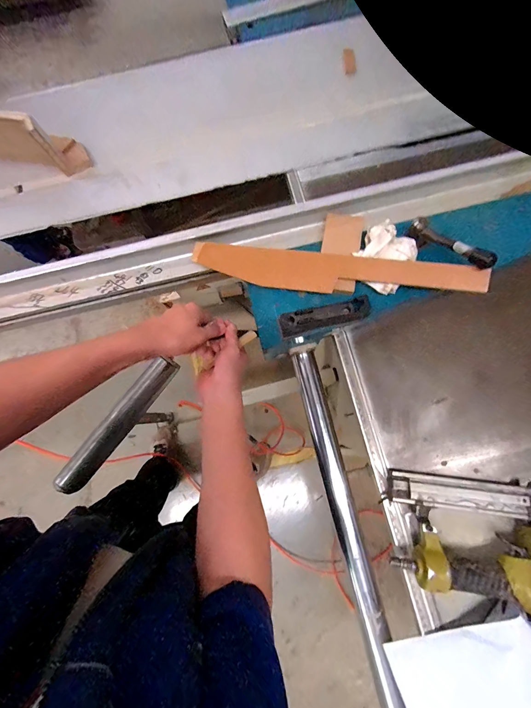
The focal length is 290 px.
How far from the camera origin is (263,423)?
128.2 centimetres

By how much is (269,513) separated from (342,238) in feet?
3.748

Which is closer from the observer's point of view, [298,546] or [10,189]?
[10,189]

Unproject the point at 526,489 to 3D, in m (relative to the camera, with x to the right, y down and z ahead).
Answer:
(0.379, 0.196, 0.424)

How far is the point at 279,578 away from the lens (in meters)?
1.202

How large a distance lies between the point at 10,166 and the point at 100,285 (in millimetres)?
456

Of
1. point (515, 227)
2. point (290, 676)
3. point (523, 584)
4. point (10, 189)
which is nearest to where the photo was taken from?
point (523, 584)

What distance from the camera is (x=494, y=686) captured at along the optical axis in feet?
1.253

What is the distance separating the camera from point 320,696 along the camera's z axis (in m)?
1.089

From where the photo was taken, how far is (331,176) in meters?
0.582

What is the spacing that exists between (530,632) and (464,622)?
75mm

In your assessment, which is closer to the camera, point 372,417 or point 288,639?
point 372,417

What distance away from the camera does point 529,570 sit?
381mm

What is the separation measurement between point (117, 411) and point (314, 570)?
1.134 metres

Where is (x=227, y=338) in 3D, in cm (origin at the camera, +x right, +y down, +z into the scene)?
(-6.3, -2.6, 48.4)

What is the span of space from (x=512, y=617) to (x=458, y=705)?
149mm

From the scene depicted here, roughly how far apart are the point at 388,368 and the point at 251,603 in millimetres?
387

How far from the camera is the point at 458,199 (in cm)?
49.5

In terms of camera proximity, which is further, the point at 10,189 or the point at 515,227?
the point at 10,189

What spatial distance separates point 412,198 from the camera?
501mm

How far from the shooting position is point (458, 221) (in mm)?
489

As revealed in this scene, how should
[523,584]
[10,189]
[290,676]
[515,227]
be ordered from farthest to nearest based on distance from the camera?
[290,676], [10,189], [515,227], [523,584]

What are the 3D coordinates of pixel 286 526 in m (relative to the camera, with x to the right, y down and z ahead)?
(0.087, 0.718, 1.215)
